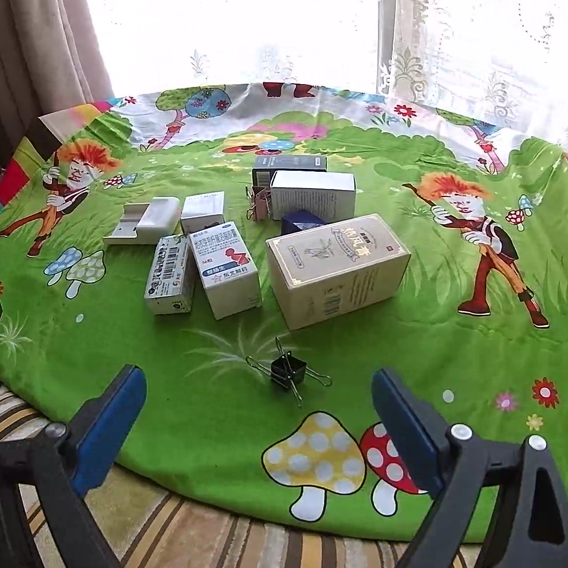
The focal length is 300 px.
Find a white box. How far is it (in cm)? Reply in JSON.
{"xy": [313, 196], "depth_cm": 28.1}
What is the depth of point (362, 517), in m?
0.128
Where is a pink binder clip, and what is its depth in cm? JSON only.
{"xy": [260, 203], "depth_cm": 30.0}
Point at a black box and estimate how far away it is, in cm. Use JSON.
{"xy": [288, 166], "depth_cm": 31.4}
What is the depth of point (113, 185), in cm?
41.5
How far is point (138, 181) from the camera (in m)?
0.410
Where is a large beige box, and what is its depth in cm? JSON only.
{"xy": [336, 269], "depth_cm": 19.4}
